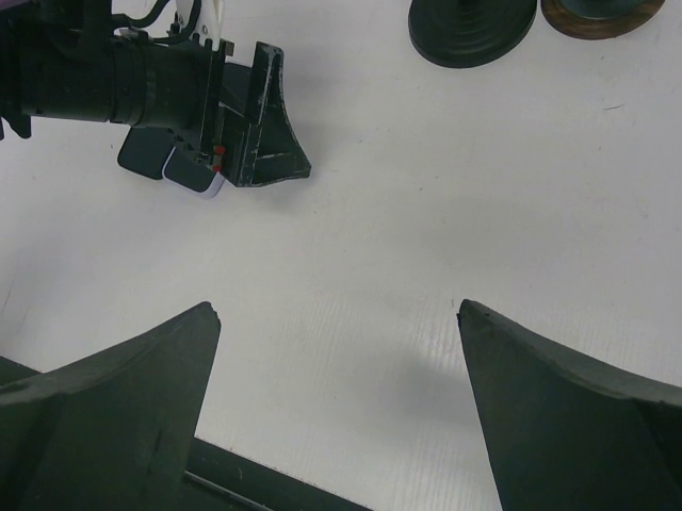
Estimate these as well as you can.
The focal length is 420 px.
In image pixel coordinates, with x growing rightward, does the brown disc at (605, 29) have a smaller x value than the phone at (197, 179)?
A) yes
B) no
B) no
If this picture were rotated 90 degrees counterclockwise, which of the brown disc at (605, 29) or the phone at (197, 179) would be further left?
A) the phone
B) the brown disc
B) the brown disc
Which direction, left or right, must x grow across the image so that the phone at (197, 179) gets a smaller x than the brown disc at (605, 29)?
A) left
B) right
B) right
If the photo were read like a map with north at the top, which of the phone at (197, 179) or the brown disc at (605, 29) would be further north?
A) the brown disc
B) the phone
A) the brown disc
